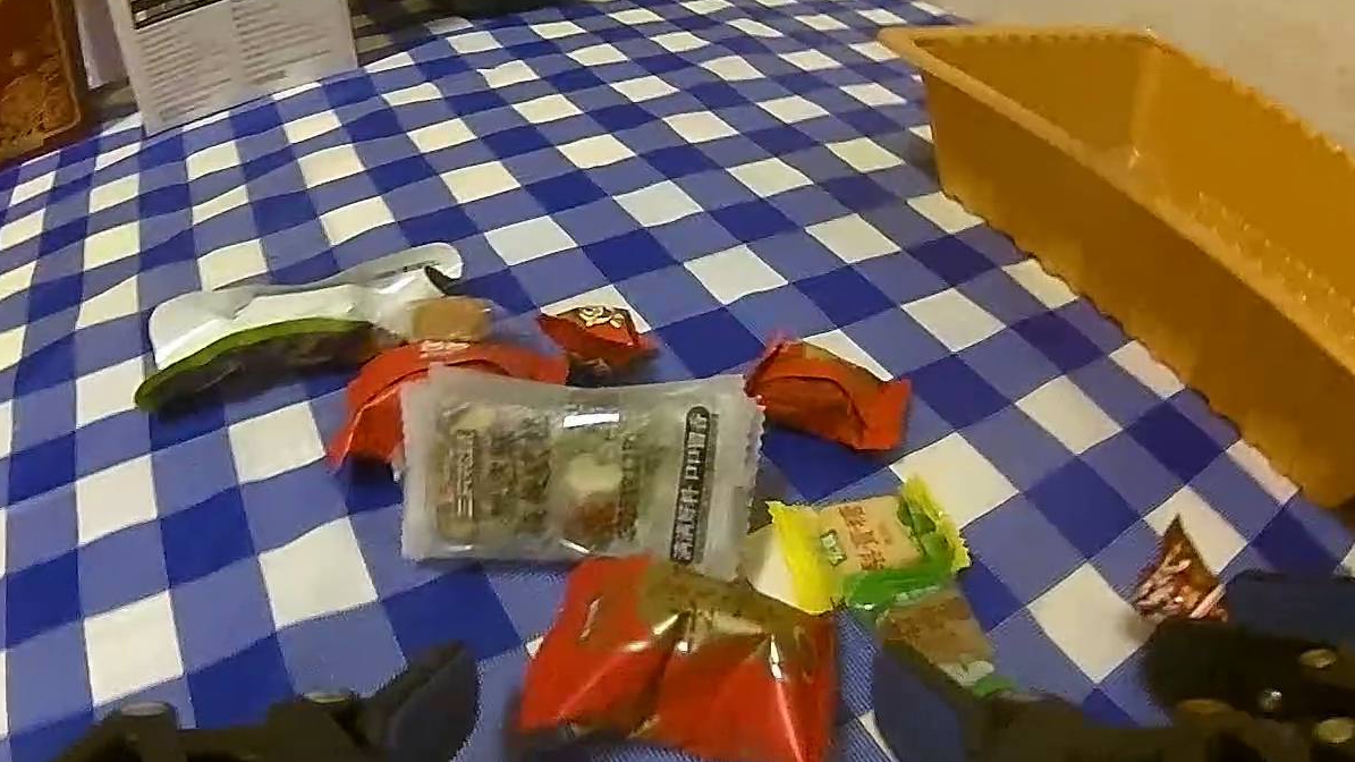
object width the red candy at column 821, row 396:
2 cm
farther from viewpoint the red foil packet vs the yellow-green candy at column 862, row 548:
The yellow-green candy
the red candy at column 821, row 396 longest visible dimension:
5 cm
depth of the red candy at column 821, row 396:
23 cm
